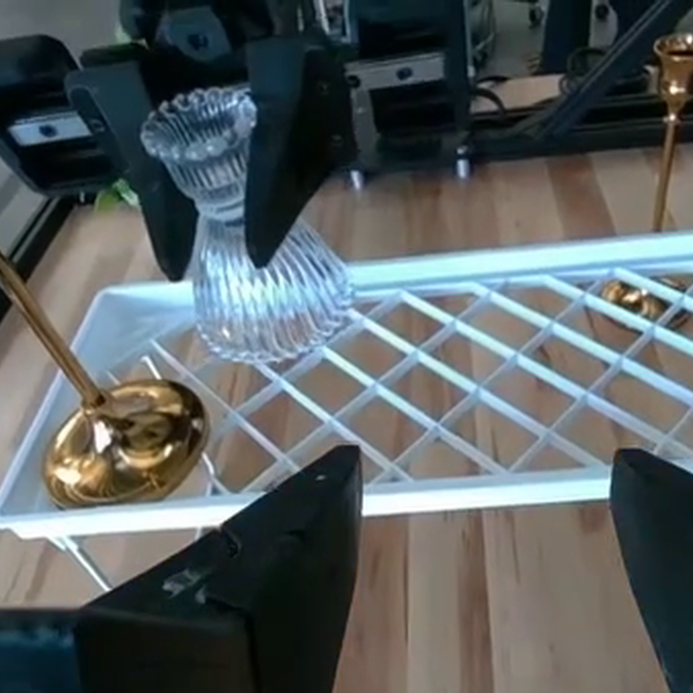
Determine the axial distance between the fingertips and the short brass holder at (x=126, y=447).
Roughly 13.8 cm ahead of the tips.
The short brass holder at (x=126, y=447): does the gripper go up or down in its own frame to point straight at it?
It's down in the gripper's frame.
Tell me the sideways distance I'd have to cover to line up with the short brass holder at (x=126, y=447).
Just about 13.0 cm left.
